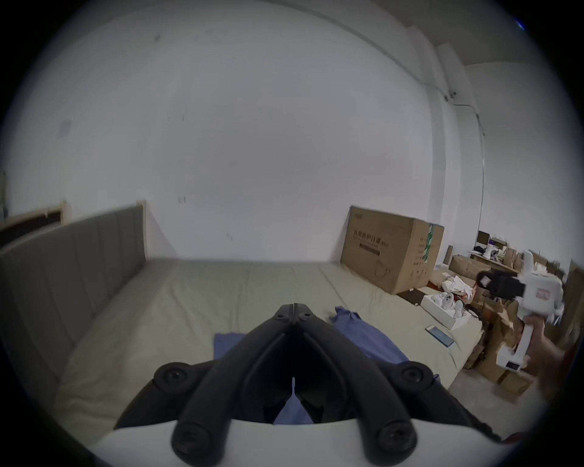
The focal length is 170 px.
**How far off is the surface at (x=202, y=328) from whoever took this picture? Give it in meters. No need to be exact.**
0.48 m.

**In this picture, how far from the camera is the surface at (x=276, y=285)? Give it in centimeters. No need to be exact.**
88 cm from the camera.

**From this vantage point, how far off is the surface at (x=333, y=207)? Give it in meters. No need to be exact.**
Estimated at 1.30 m.

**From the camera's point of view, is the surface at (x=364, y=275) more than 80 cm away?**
yes

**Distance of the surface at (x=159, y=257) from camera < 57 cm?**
no

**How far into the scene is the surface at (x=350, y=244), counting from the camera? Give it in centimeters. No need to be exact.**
Around 135 cm.

